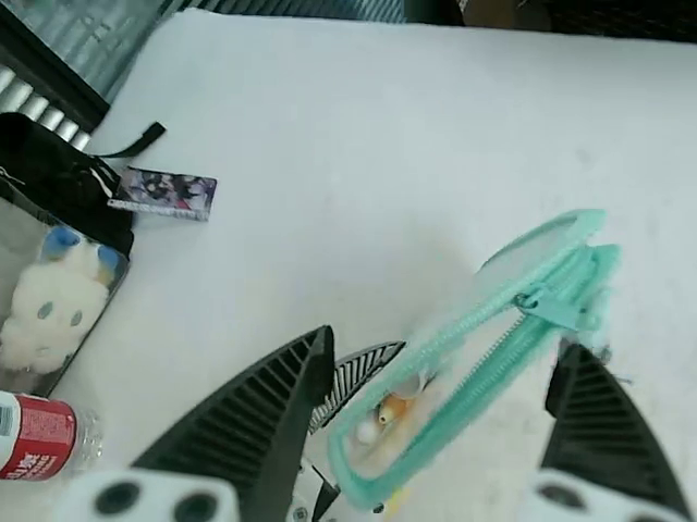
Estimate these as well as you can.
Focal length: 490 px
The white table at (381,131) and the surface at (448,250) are 6 inches apart.
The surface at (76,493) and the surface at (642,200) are 16 inches apart.
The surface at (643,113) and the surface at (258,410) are 16 inches apart.
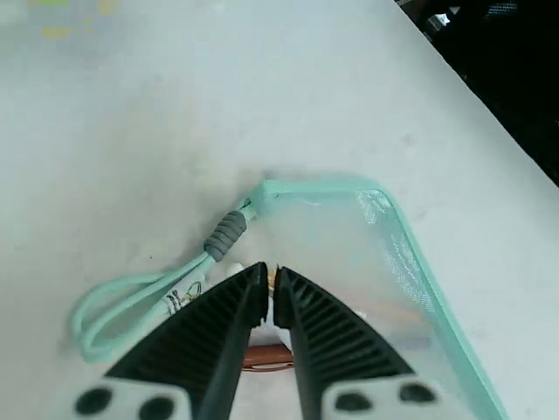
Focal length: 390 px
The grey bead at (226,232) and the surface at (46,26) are 8 inches apart.
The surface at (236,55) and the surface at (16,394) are 11 inches apart.
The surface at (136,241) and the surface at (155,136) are 3 inches apart.
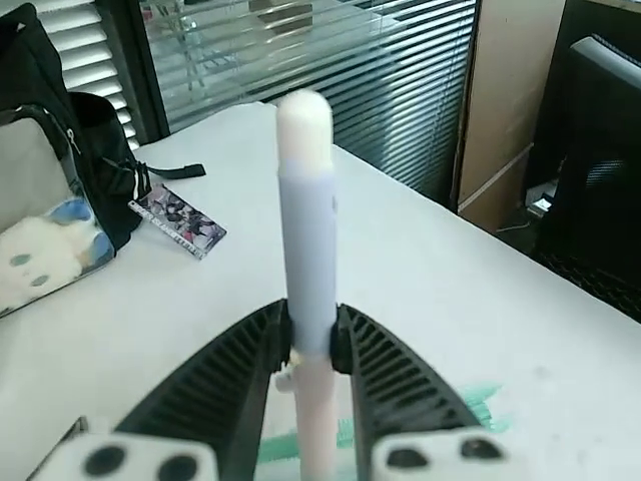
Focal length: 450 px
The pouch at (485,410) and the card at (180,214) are 15 inches apart.
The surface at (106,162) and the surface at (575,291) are 20 inches apart.
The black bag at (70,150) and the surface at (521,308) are 18 inches apart.
